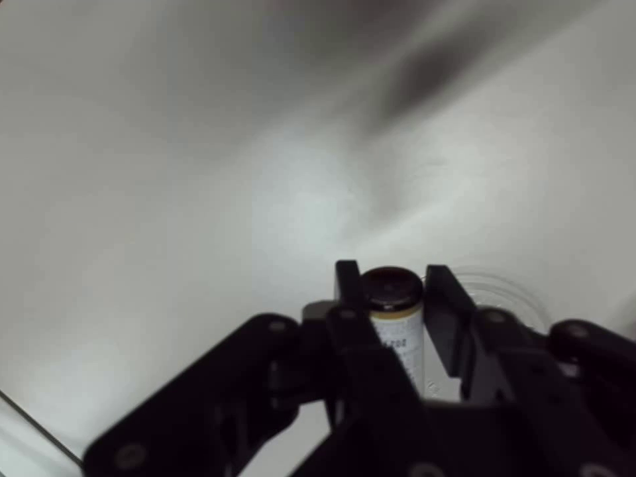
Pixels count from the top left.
What's the depth of the spot at pixel [222, 177] in this frame?
[A] 21.6 centimetres [B] 30.6 centimetres
[B] 30.6 centimetres
Can you tell if the spot at pixel [503, 66] is closer to the camera than the spot at pixel [476, 295]?
[A] No [B] Yes
[B] Yes
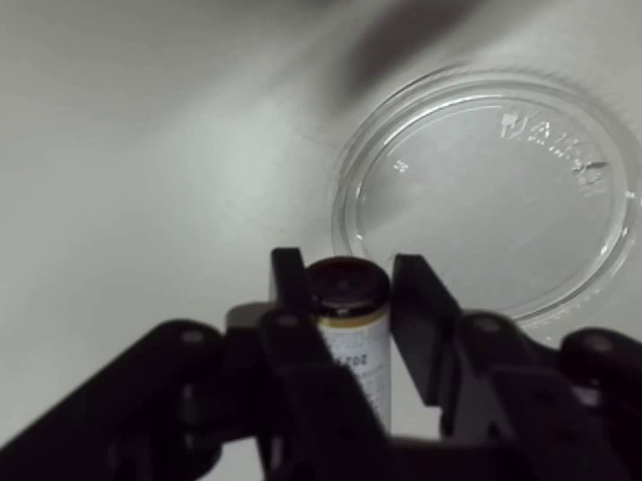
What's the depth of the white-labelled bottle at pixel [359, 351] in this frame?
[A] 16.6 centimetres [B] 25.8 centimetres
[A] 16.6 centimetres
Can you tell if the spot at pixel [253, 446] is closer to the camera than the table at pixel [14, 166]?
[A] Yes [B] No
[B] No
